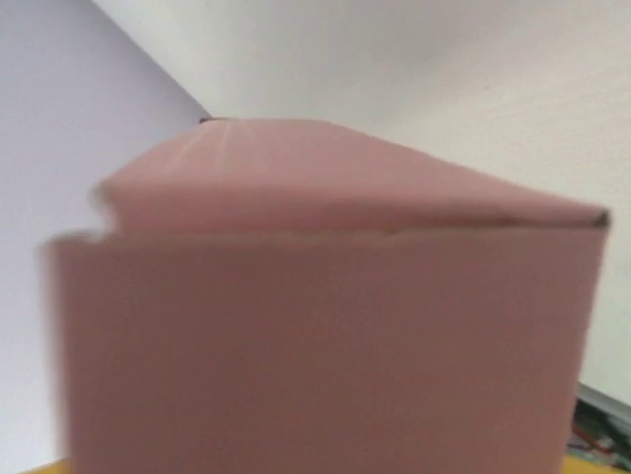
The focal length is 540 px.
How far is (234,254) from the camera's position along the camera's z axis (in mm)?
45

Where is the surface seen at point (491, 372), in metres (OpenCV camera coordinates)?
(0.017, 0.013, 0.050)

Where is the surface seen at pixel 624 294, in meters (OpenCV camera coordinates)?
(0.128, 0.024, 0.223)

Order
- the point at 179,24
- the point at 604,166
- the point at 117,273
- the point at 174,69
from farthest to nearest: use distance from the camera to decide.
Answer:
the point at 174,69 → the point at 179,24 → the point at 604,166 → the point at 117,273

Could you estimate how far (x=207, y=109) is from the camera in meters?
0.674

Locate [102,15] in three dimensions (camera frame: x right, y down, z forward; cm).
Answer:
(-26.8, -27.8, 68.3)

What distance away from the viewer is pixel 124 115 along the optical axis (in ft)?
2.293

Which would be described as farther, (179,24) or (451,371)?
(179,24)

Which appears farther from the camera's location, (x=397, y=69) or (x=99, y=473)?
(x=397, y=69)

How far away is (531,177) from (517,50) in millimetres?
64

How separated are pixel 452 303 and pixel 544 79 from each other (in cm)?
12.8

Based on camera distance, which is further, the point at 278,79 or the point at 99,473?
the point at 278,79

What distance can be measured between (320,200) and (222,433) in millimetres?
23

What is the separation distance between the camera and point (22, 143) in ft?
2.216

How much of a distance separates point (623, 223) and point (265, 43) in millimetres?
212

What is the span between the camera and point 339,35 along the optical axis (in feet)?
0.754

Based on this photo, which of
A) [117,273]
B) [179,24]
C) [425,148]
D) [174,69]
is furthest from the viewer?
[174,69]

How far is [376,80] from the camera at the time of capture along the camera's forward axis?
0.238 m

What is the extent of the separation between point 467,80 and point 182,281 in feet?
0.534

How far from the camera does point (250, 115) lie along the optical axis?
1.638 feet

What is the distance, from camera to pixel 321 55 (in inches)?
10.31

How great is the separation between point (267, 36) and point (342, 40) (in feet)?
0.262

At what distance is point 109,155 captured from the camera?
27.53 inches
